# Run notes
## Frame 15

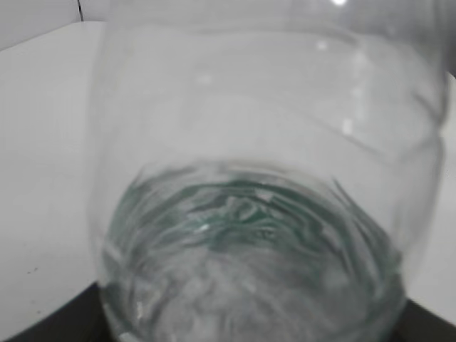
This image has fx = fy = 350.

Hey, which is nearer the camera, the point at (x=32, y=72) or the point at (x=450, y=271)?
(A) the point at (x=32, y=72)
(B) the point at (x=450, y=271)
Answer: (B)
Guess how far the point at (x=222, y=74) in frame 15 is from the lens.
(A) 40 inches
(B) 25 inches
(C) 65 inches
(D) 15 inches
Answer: (D)
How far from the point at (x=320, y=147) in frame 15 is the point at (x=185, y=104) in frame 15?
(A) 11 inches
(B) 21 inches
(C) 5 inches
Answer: (C)
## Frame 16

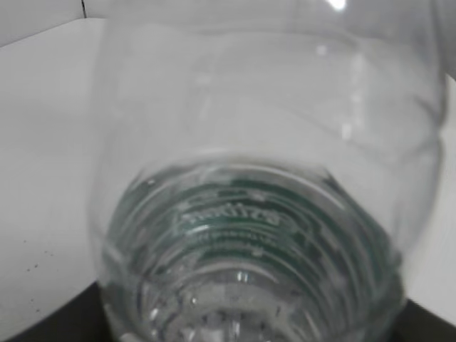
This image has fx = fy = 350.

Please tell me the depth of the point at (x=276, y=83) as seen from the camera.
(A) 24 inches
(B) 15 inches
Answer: (B)
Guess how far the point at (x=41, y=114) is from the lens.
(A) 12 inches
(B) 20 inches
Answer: (A)
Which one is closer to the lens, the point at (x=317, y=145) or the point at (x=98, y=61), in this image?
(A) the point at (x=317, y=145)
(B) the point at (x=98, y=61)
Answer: (A)
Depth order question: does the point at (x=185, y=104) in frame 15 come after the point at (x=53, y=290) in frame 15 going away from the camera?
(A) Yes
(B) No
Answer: (A)
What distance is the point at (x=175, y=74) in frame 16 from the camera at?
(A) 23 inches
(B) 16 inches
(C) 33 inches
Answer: (B)
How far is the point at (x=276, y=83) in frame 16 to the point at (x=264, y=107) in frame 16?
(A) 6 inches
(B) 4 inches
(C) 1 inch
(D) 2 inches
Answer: (D)
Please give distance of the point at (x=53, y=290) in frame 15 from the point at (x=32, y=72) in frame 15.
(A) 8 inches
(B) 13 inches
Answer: (B)
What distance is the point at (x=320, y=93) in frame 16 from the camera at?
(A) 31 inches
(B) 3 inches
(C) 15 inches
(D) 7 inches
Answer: (C)
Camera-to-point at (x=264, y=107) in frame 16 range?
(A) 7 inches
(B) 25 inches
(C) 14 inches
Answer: (C)
